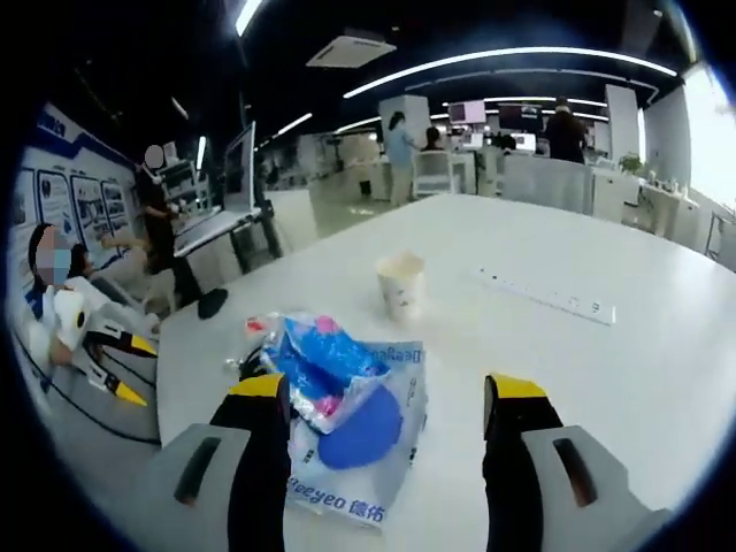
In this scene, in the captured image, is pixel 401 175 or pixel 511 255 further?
pixel 401 175

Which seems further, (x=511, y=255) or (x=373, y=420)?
(x=511, y=255)

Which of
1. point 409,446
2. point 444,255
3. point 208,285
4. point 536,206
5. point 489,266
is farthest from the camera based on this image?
point 208,285

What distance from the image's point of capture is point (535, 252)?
0.464 metres

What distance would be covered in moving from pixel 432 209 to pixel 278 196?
1.805 metres

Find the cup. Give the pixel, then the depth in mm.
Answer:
(401,283), 310 mm

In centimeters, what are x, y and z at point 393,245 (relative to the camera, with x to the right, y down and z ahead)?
(2.8, -5.7, 60.4)

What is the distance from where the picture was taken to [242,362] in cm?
28.3

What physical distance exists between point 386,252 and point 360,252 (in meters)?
0.069

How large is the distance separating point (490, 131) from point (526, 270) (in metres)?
3.312

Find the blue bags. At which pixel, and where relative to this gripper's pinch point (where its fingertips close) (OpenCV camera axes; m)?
[345,397], offset (-0.045, 0.062, 0.069)

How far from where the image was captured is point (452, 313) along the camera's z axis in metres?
0.347

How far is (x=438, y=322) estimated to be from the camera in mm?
335

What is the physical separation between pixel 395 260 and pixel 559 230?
1.718 ft

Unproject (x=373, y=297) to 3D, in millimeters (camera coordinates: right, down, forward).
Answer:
(-16, 50, 415)

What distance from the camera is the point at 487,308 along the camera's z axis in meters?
0.340

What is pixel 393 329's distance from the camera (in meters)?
0.337

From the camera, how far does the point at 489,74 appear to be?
3363 mm

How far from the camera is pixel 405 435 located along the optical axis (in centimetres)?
18.3
